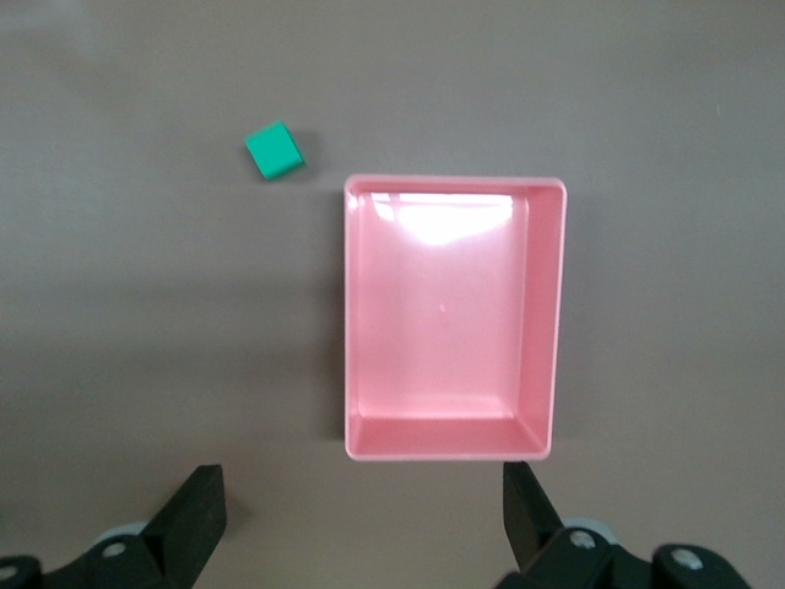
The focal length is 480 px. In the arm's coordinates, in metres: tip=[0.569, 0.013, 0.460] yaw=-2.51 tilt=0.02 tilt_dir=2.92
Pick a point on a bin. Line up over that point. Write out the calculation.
Bin: pixel (546, 319)
Spot straight below the gripper: (379, 296)
Gap right in the picture ≈ 0.197 m
Gap up in the picture ≈ -0.022 m
Picture right, in the arm's axes = (cos(yaw), sin(yaw)) = (cos(-2.51), sin(-2.51)) = (-0.807, -0.590)
Picture up, in the arm's axes = (-sin(yaw), cos(yaw)) = (0.590, -0.807)
Move = gap right · picture right + gap up · picture up = 0.197 · (-0.807, -0.590) + (-0.022) · (0.590, -0.807) = (-0.172, -0.098) m
New position = tip + move = (0.569, 0.013) + (-0.172, -0.098) = (0.397, -0.085) m
Length of the move = √((-0.172)² + (-0.098)²) = 0.198 m
Lined up before moving (within 0.02 m)? 0.198 ≥ 0.02, so no
